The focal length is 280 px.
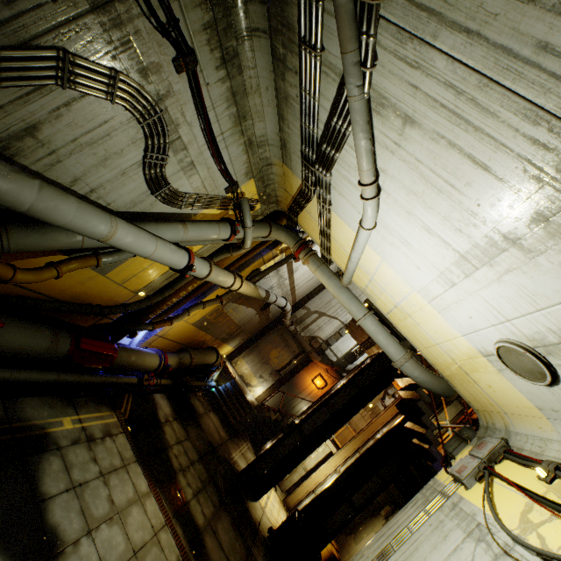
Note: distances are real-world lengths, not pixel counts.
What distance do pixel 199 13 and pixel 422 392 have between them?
450 inches

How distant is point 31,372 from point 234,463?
9287mm

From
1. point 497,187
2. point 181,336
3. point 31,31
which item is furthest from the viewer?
point 181,336

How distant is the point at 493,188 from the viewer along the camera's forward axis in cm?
307

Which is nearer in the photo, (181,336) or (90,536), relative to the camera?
(90,536)

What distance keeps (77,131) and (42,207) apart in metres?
1.50

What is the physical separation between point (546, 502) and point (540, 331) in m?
2.33

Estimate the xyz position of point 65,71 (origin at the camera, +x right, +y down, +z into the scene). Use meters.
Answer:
(-2.78, -2.70, 3.62)

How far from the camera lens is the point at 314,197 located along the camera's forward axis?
6.87m

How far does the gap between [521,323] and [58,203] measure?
21.4 feet

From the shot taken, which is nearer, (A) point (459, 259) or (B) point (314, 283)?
(A) point (459, 259)

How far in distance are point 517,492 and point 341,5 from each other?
712 cm

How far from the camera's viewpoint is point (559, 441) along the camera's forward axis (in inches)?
179

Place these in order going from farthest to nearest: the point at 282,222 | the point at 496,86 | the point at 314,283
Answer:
the point at 314,283 → the point at 282,222 → the point at 496,86

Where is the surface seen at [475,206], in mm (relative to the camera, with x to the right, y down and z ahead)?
(2352, -893, 3383)

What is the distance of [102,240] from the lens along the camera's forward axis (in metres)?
4.57

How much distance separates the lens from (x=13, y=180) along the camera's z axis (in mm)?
3252

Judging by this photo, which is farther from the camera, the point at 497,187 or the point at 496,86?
the point at 497,187

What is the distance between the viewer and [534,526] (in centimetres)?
379

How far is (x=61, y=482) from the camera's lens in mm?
4781

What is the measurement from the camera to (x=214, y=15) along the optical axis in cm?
425

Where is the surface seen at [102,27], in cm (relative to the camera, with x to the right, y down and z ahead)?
(-228, -325, 361)

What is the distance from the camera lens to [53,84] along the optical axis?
3654mm
